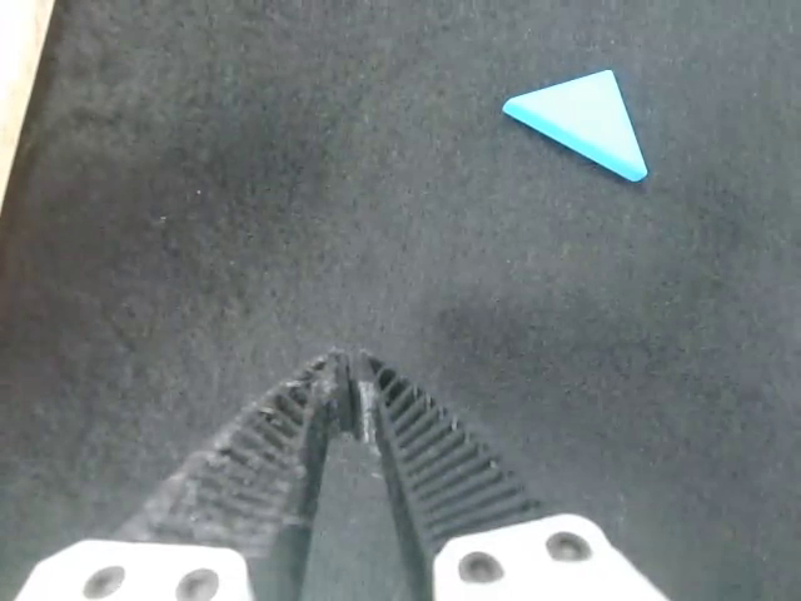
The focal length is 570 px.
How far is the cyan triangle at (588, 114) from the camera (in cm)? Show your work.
Real span: about 2.6 cm
Edge pixels: (571, 148), (612, 71)
Span in pixels = sqrt((612 - 571)^2 + (148 - 71)^2) = 87 px
Depth = focal length * real span / span in pixels = 570 * 2.6 / 87 = 17.0 cm
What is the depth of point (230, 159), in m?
0.17
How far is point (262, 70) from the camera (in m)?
0.17
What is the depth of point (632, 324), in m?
0.18
